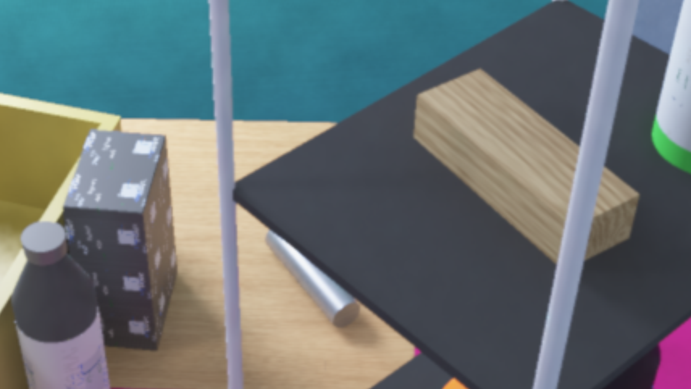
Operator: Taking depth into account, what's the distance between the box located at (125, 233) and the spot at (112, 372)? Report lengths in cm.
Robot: ~13.6 cm.
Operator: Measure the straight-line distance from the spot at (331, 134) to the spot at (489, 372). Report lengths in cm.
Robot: ~19.9 cm.
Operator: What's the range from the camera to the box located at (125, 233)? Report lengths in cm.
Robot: ~95.4 cm.
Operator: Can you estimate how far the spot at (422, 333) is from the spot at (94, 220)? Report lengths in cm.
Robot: ~35.9 cm.
